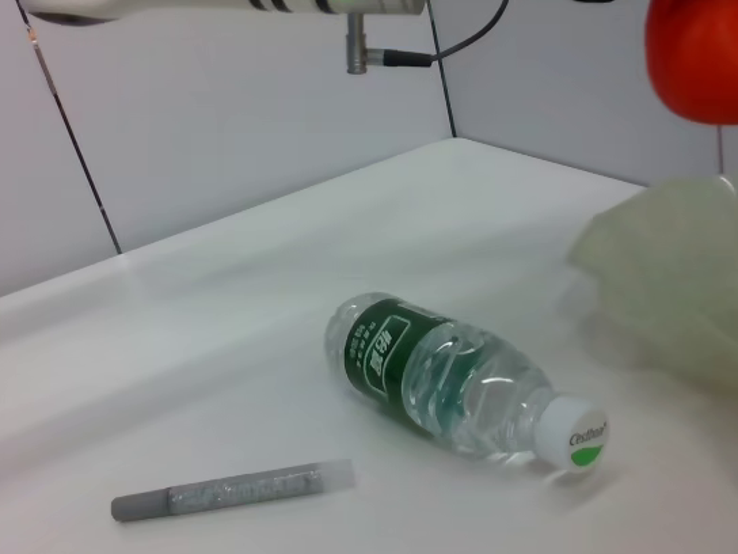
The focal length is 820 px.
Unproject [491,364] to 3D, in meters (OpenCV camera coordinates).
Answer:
(0.059, 0.042, 0.395)

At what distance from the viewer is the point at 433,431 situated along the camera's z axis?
0.426 meters

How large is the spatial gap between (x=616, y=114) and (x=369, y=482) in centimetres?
41.6

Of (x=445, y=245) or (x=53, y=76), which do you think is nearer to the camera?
(x=445, y=245)

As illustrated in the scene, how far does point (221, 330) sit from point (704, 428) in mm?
359

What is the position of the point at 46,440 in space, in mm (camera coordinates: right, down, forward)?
(-208, 106, 535)

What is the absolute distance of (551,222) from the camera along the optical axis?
0.674 m

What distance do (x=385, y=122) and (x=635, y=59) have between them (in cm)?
34.2

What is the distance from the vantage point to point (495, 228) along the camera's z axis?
2.260 feet

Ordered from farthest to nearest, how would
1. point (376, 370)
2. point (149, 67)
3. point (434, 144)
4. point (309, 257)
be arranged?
point (434, 144) > point (149, 67) > point (309, 257) > point (376, 370)

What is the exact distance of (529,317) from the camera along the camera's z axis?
1.768 ft

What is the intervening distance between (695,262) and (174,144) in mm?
538

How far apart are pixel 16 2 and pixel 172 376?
411mm

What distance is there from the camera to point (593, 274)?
47.7cm

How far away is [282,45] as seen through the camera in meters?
0.858

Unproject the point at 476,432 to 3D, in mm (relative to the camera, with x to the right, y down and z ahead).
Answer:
(53, 76, 402)

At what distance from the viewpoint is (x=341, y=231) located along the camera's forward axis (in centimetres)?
76.5

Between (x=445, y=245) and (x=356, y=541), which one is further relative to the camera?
(x=445, y=245)

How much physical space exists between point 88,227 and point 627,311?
57.3cm

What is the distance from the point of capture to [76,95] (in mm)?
802

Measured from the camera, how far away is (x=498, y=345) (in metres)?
0.407

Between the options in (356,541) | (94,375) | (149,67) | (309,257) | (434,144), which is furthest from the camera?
(434,144)

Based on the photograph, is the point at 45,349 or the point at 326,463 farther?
the point at 45,349
